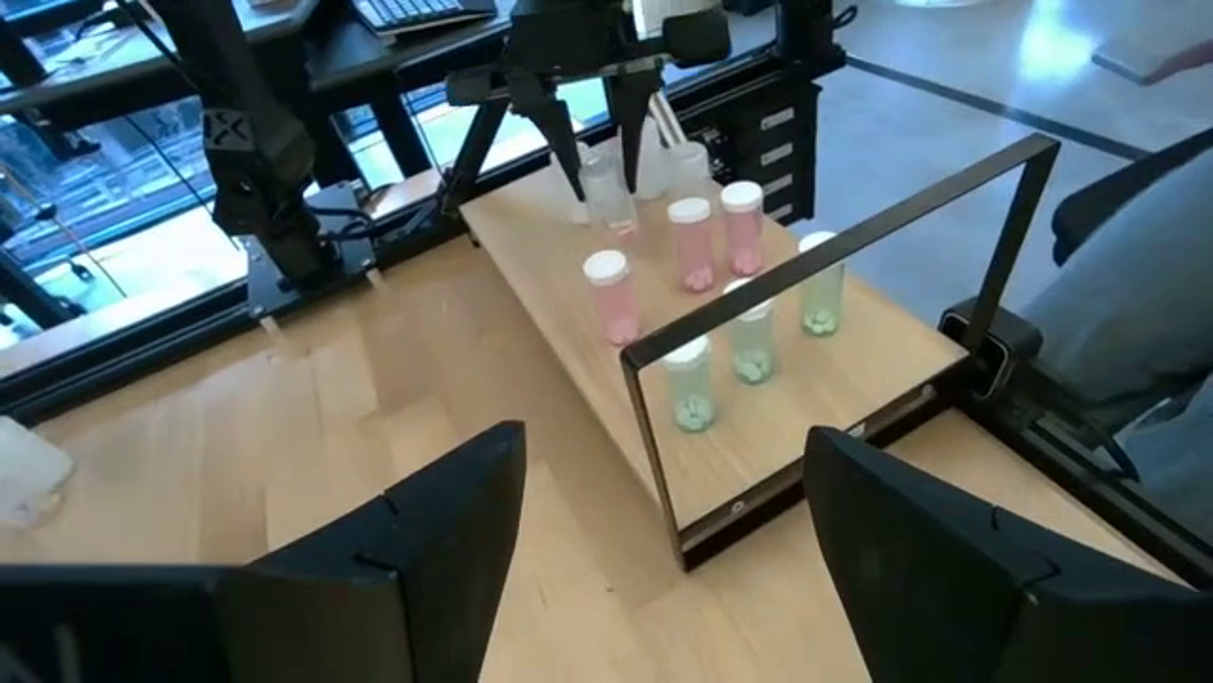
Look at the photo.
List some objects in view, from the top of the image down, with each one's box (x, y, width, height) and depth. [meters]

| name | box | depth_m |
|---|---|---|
| black metal frame | [620, 135, 439, 434] | 0.331 |
| wooden board | [464, 167, 499, 359] | 0.362 |
| pink bottle | [720, 180, 44, 95] | 0.393 |
| white plastic object | [720, 180, 44, 32] | 0.396 |
| pink bottle | [667, 197, 48, 95] | 0.391 |
| white plastic object | [667, 197, 44, 27] | 0.392 |
| pink bottle | [584, 250, 55, 95] | 0.371 |
| white plastic object | [582, 250, 47, 36] | 0.374 |
| white plastic object | [661, 336, 50, 34] | 0.314 |
| white plastic object | [0, 417, 74, 110] | 0.478 |

